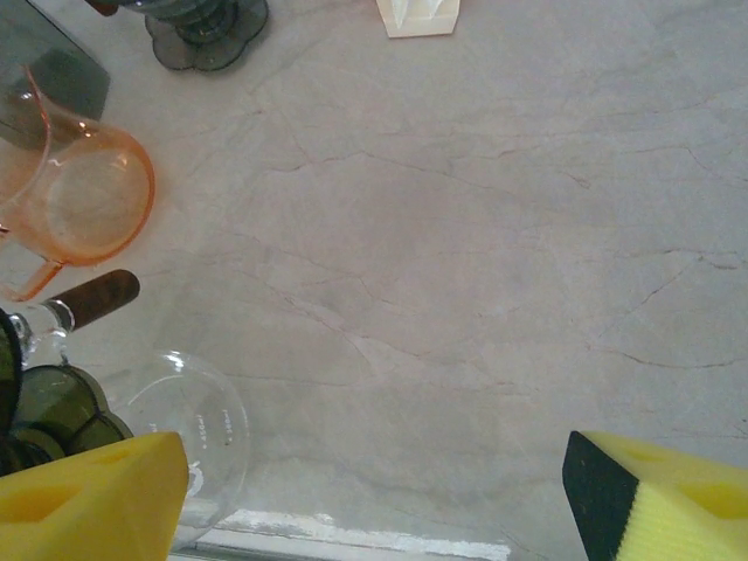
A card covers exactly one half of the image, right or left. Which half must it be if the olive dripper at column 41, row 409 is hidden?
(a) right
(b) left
(b)
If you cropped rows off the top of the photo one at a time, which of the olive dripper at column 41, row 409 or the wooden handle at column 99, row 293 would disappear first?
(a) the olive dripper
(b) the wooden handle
(b)
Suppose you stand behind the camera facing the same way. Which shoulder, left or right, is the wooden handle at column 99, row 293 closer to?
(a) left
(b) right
(a)
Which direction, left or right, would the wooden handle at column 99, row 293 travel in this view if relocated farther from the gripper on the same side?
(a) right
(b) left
(b)
